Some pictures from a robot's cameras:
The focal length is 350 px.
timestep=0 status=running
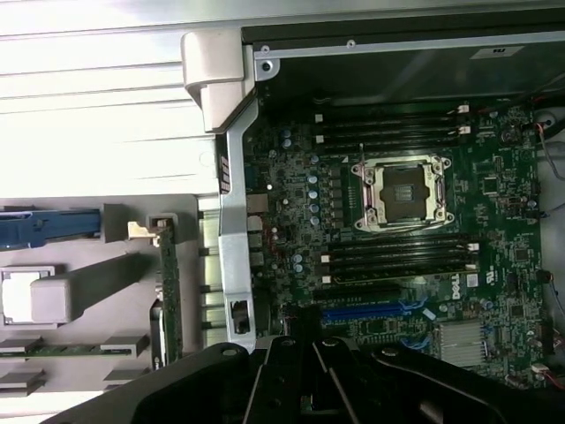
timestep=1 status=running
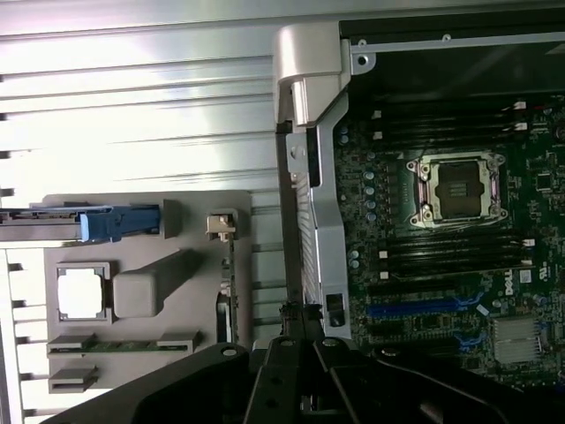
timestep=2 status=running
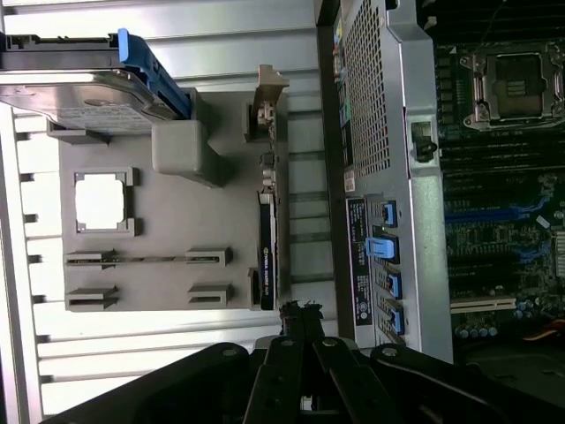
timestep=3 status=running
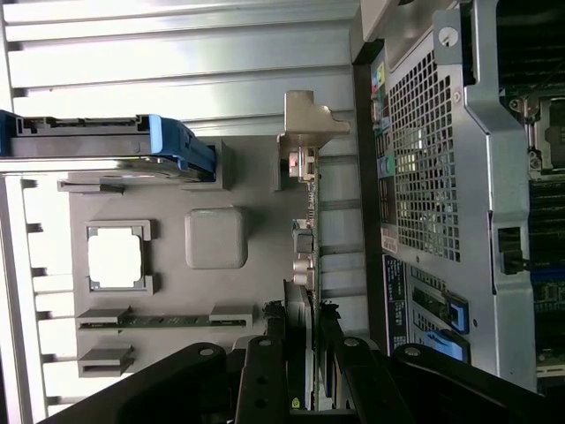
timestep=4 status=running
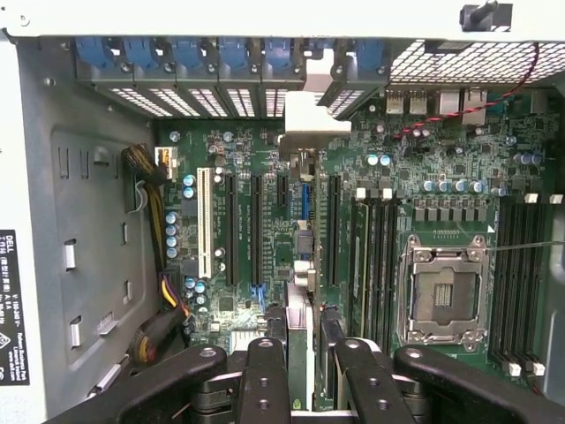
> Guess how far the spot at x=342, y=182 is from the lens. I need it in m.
0.280
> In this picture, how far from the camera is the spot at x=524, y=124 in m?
0.280
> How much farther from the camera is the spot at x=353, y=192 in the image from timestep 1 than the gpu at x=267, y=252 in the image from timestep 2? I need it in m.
0.089
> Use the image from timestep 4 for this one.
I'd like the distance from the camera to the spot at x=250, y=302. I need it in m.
0.286
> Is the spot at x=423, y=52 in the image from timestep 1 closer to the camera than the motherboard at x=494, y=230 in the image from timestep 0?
yep
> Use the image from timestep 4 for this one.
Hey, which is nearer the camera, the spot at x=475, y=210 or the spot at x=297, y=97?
spot at x=297, y=97
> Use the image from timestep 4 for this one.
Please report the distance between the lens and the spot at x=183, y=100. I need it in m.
0.205
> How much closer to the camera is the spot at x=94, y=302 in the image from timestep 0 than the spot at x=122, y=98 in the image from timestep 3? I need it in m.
0.041
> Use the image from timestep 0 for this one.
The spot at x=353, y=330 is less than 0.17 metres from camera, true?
nope
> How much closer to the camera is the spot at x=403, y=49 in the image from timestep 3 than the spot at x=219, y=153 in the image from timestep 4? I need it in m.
0.036
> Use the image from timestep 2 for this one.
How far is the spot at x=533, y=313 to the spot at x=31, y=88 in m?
0.431
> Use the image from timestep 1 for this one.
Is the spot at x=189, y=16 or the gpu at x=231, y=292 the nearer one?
gpu at x=231, y=292
